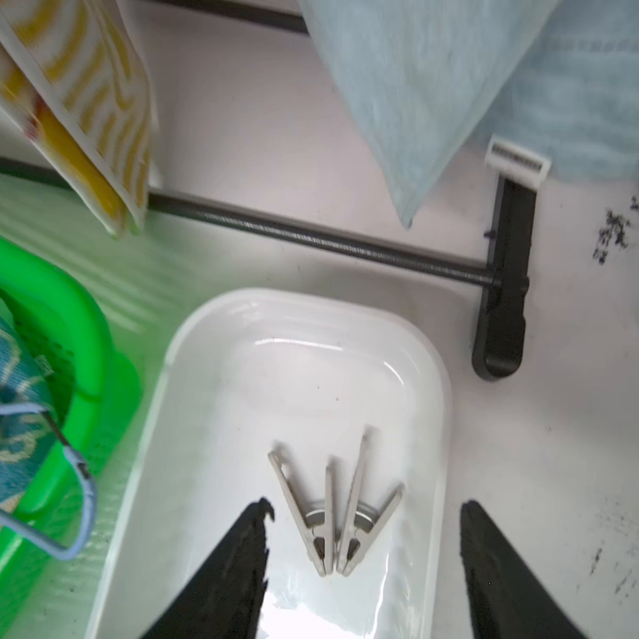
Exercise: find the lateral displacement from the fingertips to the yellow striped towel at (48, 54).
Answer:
13.4cm left
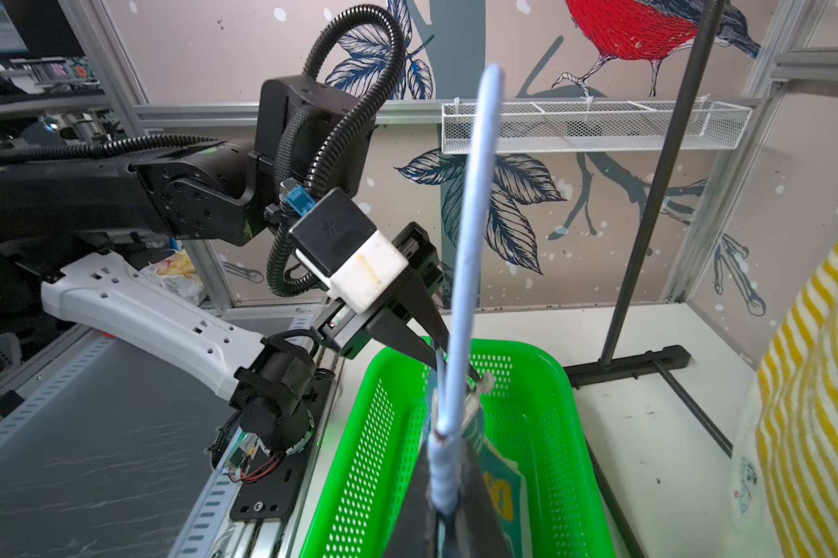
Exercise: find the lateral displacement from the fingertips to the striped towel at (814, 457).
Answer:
25.4cm right
